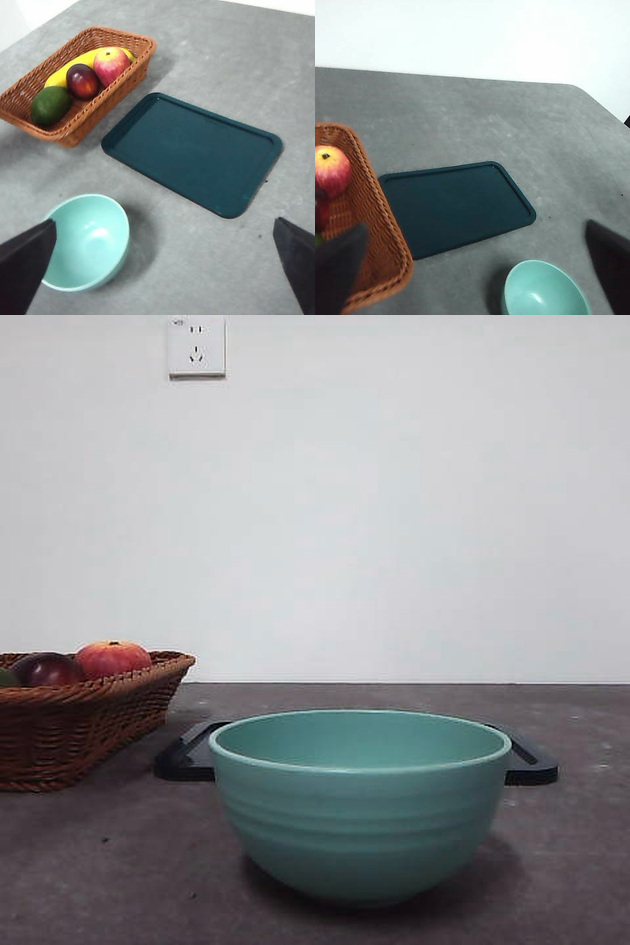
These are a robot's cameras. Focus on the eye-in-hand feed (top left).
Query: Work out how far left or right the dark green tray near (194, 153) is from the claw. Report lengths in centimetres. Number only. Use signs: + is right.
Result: 4.6
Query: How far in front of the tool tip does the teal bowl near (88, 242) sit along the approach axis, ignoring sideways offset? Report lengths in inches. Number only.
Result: 9.0
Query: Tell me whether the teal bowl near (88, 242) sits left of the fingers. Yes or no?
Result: Yes.
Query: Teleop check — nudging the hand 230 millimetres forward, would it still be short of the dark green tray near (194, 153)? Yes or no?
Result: Yes.
